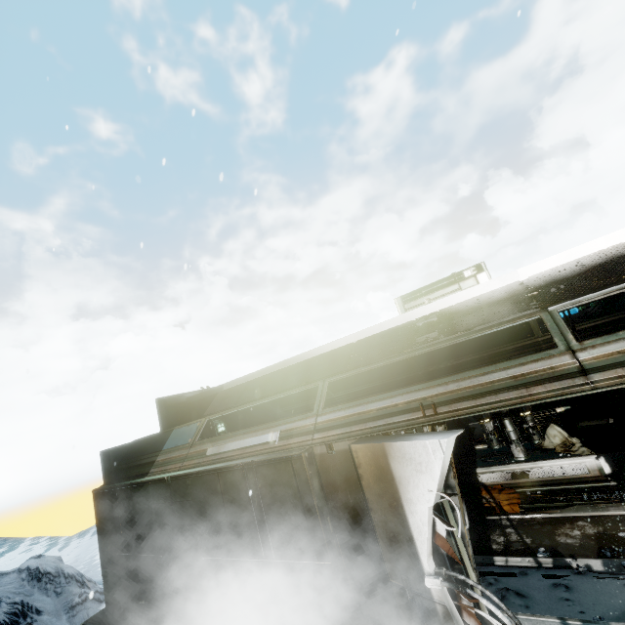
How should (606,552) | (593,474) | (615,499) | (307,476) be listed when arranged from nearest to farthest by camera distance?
(307,476)
(606,552)
(615,499)
(593,474)

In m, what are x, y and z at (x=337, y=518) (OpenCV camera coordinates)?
(0.36, 3.01, 4.57)

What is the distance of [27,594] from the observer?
401 inches

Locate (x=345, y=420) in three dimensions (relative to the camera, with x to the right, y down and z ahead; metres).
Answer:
(0.51, 1.67, 4.83)

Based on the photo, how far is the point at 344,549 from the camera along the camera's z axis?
450 cm

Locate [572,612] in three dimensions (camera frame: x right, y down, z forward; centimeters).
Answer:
(356, 411, 428)

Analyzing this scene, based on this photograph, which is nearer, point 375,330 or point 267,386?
point 375,330

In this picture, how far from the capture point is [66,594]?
10.4 metres

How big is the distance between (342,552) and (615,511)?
5782mm

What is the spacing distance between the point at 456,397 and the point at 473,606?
206cm

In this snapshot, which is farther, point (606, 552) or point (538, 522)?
point (538, 522)

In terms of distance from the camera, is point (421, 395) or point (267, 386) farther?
point (267, 386)

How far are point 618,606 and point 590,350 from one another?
12.4ft

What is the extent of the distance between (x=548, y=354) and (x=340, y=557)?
13.0 ft

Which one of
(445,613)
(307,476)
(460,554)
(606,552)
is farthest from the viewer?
(606,552)

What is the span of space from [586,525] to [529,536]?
1.04 meters

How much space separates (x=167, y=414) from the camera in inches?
414

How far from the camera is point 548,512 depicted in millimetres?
6762

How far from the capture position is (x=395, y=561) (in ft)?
11.9

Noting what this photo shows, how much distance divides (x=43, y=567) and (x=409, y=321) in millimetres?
15050

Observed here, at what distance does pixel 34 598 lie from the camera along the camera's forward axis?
10062 mm

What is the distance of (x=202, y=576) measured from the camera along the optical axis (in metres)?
5.77

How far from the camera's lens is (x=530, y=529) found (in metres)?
6.43
